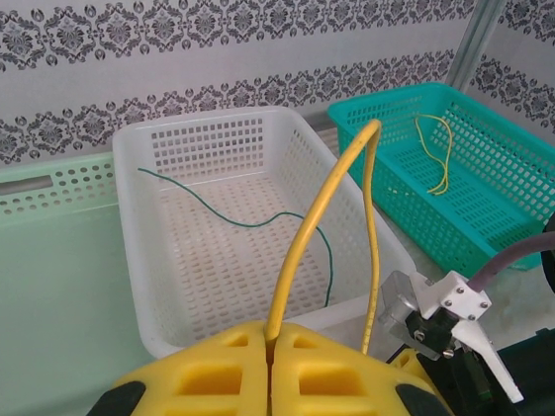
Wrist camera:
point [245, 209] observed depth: 55.8 centimetres
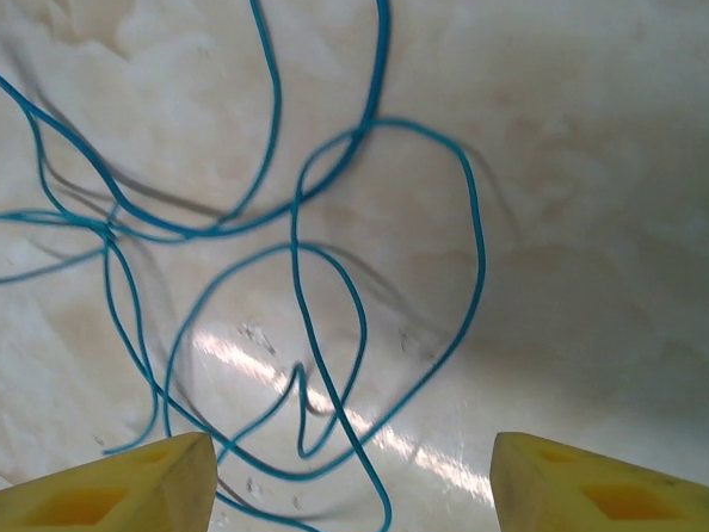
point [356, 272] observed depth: 14.2 centimetres
